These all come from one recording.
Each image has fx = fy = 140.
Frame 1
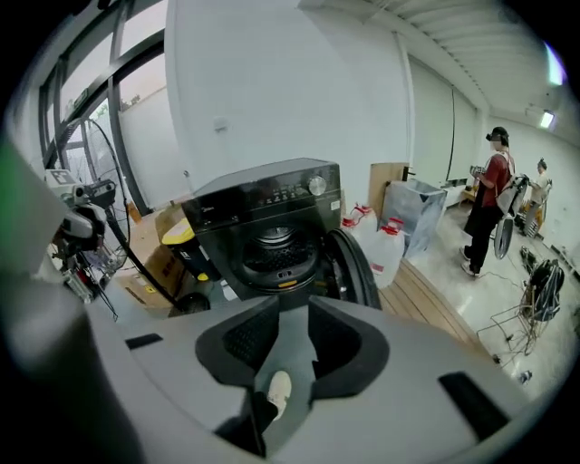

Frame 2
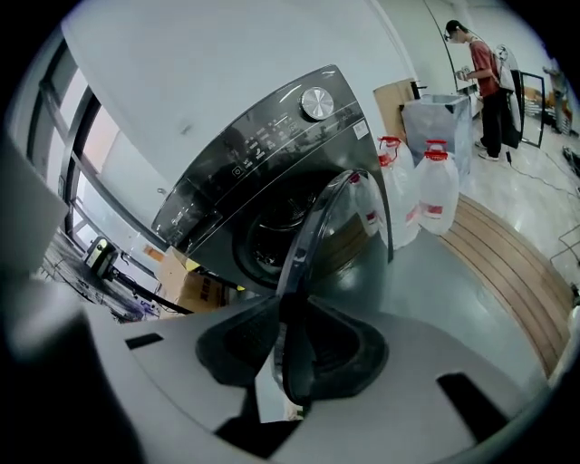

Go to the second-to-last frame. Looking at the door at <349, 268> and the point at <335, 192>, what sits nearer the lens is the door at <349, 268>.
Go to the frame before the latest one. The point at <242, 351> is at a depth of 2.4 inches.
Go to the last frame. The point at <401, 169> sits 17.4 inches from the camera.
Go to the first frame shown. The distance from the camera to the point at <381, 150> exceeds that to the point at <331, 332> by 44.3 inches.
